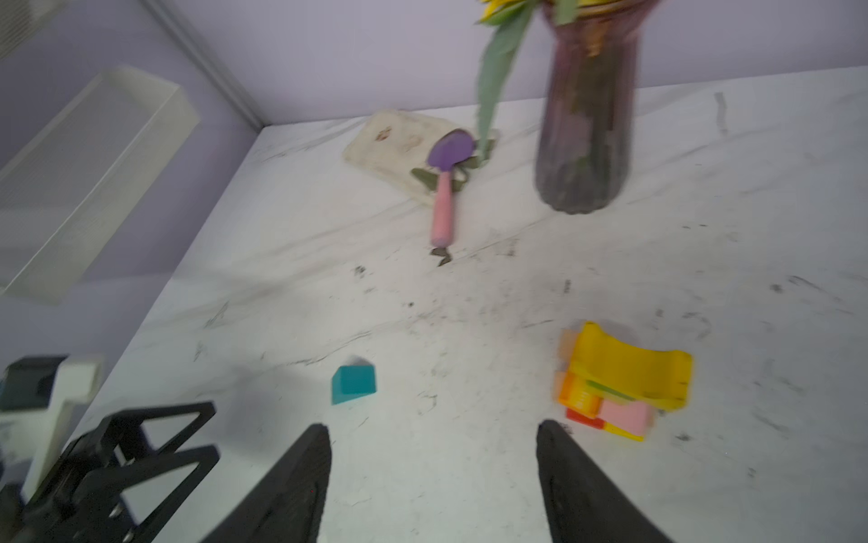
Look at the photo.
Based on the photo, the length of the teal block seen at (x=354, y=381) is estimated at 4.8 centimeters.
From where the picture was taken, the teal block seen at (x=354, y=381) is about 34.1 centimeters away.
